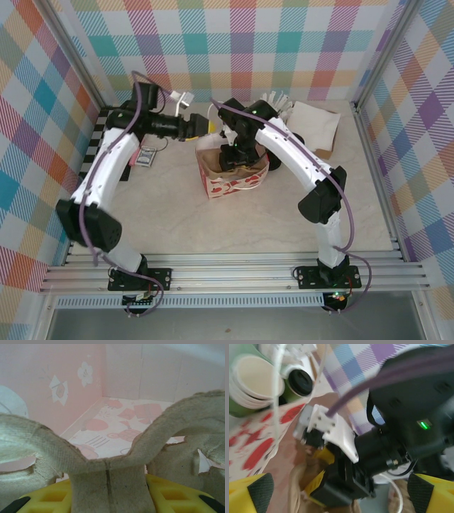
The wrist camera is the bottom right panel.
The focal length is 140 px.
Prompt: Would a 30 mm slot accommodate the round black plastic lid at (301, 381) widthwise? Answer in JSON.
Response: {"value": false}

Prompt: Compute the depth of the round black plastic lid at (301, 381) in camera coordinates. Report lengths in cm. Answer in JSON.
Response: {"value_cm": 40.2}

